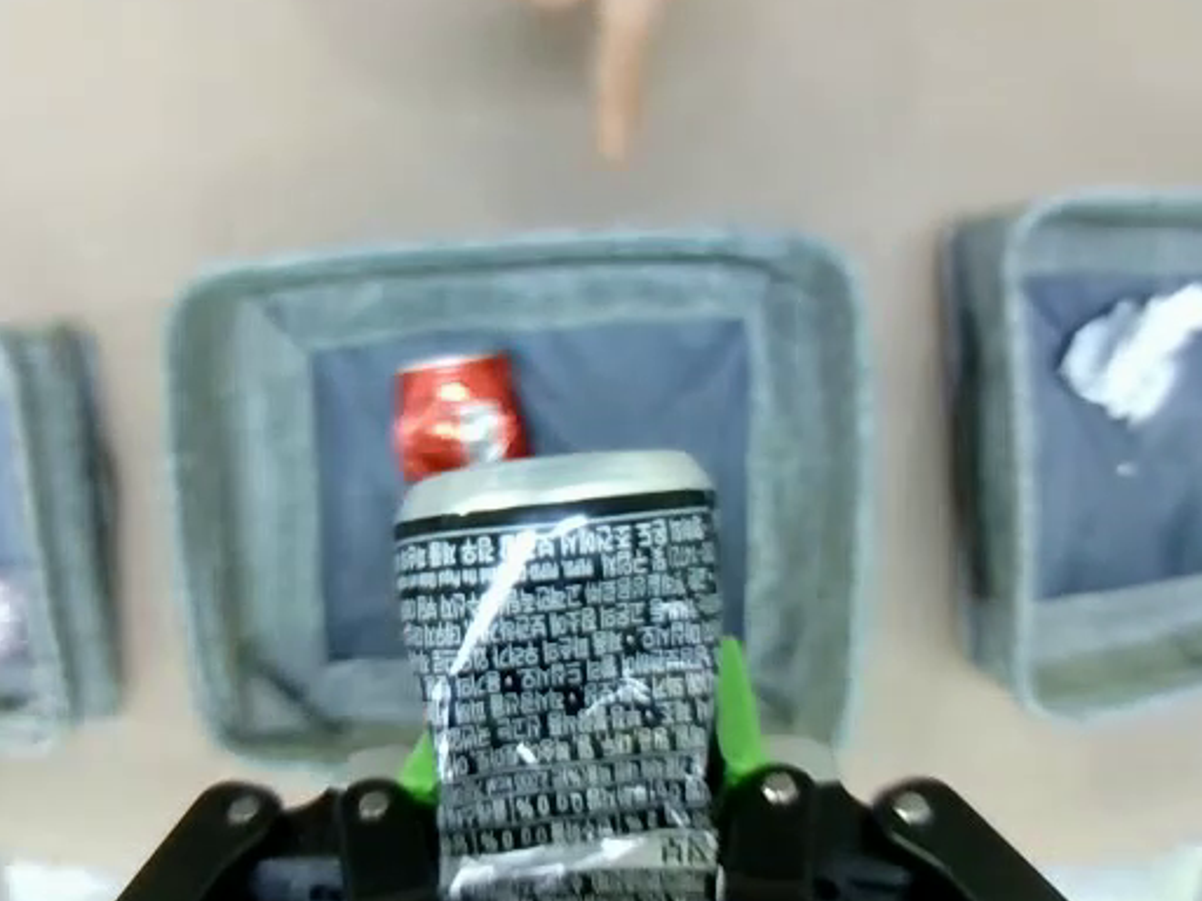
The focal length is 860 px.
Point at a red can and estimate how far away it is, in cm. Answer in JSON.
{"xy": [458, 407], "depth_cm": 35.8}
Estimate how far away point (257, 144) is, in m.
0.406
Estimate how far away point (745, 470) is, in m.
0.385
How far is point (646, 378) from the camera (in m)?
0.388
